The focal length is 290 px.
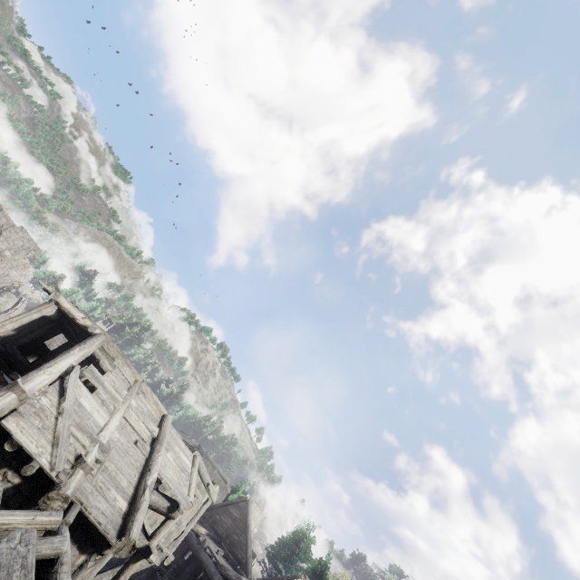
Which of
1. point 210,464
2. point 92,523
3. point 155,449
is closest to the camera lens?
point 92,523

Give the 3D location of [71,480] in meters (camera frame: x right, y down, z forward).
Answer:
(-5.29, 4.61, 7.02)

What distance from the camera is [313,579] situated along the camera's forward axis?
31.8 metres

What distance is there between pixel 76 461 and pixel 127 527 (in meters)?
2.21

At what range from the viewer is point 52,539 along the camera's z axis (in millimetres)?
3957

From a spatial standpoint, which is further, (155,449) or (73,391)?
(155,449)

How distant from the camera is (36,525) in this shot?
4.25 m

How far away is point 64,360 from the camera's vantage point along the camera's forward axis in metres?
9.35

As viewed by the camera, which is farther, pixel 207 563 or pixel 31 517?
pixel 207 563

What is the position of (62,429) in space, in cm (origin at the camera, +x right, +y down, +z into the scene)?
(-601, 368, 767)

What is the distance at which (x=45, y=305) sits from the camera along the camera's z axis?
37.8 feet

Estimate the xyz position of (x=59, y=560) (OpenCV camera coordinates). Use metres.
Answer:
(-3.19, 3.74, 4.01)

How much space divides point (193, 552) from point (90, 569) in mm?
13494

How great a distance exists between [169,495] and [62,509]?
7576 millimetres

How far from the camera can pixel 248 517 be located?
67.8 ft

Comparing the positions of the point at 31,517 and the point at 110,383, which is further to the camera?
the point at 110,383

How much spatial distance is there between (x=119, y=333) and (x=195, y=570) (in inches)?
2872

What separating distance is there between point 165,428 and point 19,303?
112ft

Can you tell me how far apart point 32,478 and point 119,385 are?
4448mm

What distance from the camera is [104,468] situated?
8.41 metres

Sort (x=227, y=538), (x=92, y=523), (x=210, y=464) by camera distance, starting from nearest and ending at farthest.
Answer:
1. (x=92, y=523)
2. (x=227, y=538)
3. (x=210, y=464)

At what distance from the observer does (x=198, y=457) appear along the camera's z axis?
44.8 ft

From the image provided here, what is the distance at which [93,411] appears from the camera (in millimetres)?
9320
